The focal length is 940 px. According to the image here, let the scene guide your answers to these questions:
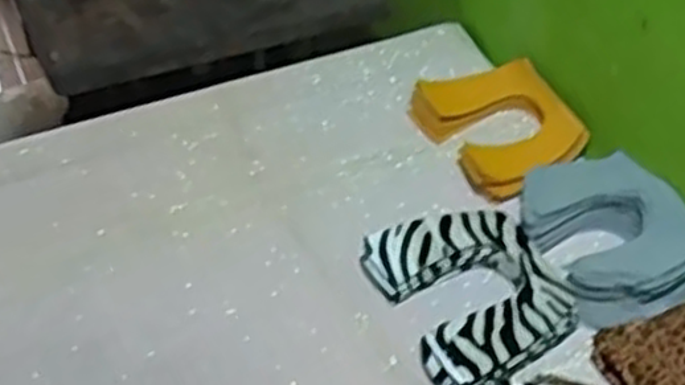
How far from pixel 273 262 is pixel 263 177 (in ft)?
0.33

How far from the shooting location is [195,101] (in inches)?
36.78

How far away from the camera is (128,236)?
0.82m

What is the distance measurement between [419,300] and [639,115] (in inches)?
9.99

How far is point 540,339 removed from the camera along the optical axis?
0.71 m

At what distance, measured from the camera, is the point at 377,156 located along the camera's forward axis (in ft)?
2.93

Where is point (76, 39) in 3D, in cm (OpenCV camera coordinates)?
(-28.2, -16.4, 101.8)

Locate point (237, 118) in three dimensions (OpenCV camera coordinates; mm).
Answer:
(-101, -72, 915)

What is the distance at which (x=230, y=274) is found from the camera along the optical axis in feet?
2.60

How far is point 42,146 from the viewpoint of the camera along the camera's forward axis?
881 mm

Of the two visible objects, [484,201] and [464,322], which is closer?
[464,322]

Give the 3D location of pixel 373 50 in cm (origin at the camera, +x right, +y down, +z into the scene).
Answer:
(3.3, -14.9, 98.8)

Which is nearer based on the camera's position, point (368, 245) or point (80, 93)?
point (368, 245)

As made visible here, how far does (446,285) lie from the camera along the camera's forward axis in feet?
2.56

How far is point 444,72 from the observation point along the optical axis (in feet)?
3.16

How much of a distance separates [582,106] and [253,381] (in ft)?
1.32

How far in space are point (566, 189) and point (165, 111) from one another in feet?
1.27

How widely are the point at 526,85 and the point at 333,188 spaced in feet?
0.72

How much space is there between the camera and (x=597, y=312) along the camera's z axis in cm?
73.8

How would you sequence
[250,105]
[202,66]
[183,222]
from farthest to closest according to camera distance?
[202,66] → [250,105] → [183,222]

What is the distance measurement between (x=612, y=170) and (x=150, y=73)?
50.1cm

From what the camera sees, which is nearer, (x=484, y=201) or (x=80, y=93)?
(x=484, y=201)

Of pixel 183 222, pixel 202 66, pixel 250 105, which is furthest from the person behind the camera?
pixel 202 66
